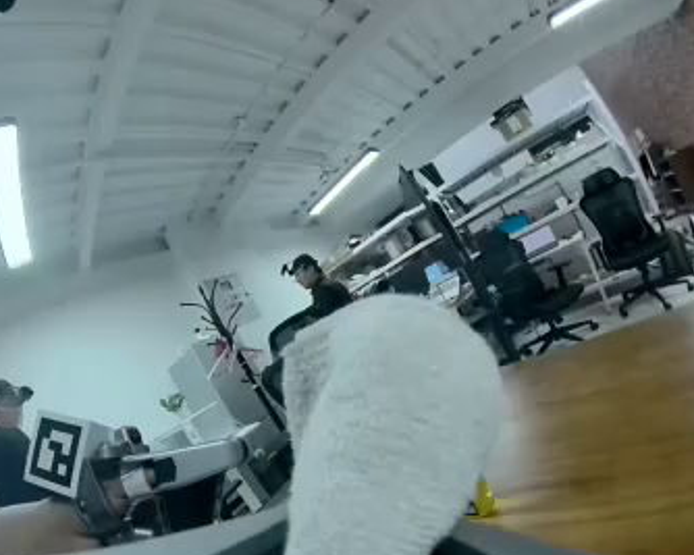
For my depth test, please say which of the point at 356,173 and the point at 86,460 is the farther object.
The point at 356,173
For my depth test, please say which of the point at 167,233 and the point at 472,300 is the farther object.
The point at 167,233
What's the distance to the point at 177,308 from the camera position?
Approx. 293 centimetres
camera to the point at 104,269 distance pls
Approx. 270 centimetres
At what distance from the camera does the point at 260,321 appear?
Approx. 331 centimetres
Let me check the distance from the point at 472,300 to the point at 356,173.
Approx. 185 centimetres
